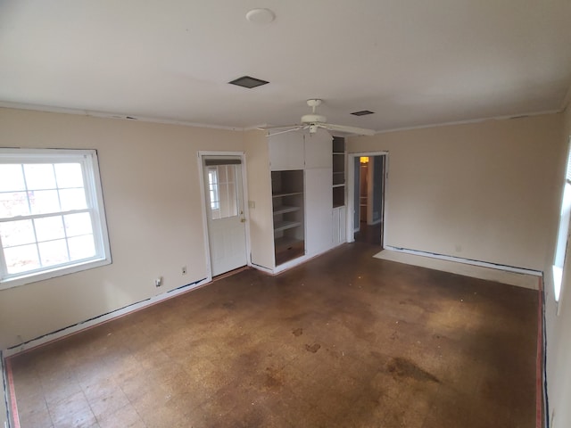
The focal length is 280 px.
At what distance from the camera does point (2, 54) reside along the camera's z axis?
1617mm

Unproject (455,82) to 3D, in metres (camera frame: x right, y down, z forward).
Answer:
(1.47, -1.14, 2.39)

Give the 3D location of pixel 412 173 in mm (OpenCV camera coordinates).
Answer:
(2435, -778, 5305)

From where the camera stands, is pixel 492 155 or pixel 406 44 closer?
pixel 406 44

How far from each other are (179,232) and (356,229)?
4765 mm

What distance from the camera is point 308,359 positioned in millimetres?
2674

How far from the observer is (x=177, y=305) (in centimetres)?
385

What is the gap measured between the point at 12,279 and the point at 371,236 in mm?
6445

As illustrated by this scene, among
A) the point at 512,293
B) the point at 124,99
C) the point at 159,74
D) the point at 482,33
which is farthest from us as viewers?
the point at 512,293

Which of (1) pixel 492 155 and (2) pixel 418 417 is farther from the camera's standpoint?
(1) pixel 492 155

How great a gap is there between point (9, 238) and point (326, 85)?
3.45 metres

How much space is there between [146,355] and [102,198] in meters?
1.87

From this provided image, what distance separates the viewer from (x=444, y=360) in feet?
8.54

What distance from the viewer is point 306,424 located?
2006 millimetres

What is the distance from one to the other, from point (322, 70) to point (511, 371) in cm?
301

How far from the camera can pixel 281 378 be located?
2459mm

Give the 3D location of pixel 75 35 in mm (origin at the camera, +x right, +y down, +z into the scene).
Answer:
(-1077, -917, 1420)

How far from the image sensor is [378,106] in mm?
3262

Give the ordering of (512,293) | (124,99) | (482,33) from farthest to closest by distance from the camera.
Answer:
(512,293) → (124,99) → (482,33)

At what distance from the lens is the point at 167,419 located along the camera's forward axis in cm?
209

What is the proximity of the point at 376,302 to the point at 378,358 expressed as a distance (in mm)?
1140

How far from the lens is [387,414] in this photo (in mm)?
2068

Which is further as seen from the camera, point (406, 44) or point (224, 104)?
point (224, 104)
